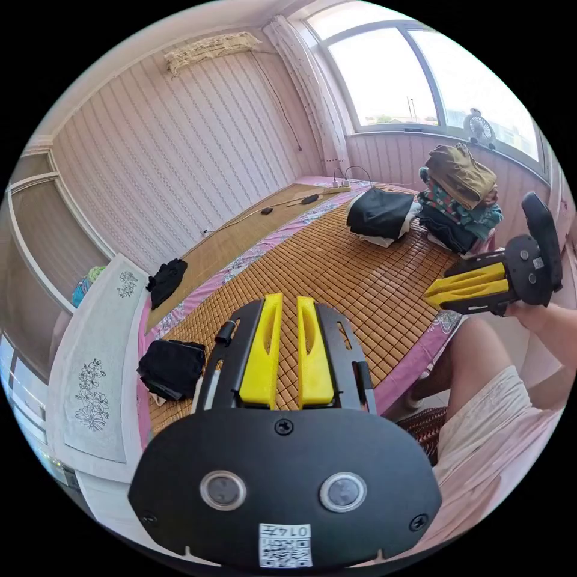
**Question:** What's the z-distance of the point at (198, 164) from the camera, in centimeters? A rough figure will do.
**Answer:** Its depth is about 143cm.

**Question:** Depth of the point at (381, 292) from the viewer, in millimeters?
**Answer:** Its depth is about 628mm.

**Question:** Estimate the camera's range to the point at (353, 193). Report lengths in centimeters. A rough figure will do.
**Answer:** Depth: 125cm.

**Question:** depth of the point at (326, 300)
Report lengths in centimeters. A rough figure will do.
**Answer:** Maybe 69cm.

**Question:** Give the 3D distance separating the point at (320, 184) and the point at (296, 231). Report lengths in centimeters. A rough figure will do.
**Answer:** Roughly 96cm in a straight line.

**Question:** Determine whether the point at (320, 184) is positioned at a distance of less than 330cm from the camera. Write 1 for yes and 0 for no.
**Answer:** 1

